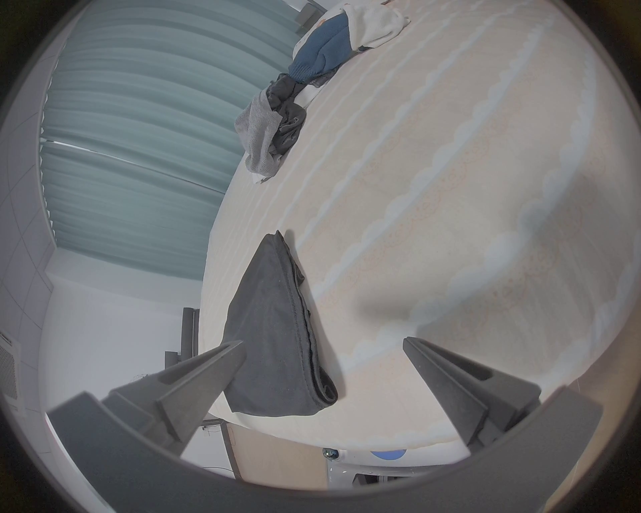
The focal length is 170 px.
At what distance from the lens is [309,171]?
24.8cm

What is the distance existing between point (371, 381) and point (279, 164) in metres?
0.416

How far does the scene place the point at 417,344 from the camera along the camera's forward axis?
77mm

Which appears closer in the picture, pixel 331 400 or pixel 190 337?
pixel 331 400

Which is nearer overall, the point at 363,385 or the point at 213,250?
the point at 363,385

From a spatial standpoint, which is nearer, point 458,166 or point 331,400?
point 458,166

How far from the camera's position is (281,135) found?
325 mm

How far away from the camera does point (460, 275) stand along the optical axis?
85mm

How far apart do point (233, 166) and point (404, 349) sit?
5.757 feet

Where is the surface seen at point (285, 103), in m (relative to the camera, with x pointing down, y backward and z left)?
(-0.363, -0.319, 0.082)

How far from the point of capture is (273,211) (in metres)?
0.314

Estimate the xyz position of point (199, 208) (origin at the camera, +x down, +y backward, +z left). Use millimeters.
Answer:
(-506, -1533, 1253)

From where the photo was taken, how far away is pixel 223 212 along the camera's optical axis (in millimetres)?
1021

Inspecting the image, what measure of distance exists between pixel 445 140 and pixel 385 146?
5.9 centimetres

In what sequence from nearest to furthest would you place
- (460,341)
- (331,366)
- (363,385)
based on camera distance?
(460,341) < (363,385) < (331,366)

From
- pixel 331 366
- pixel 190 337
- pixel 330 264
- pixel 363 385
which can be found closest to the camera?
pixel 363 385

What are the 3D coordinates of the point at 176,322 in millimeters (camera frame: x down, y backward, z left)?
(967, -2036, 2154)

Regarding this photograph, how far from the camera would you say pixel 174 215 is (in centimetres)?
146.4

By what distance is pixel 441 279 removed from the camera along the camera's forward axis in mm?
93

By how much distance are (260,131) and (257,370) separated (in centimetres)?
43.2

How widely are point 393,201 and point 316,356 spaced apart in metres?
0.153

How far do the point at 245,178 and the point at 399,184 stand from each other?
70.9 cm

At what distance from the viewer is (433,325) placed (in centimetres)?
9.0
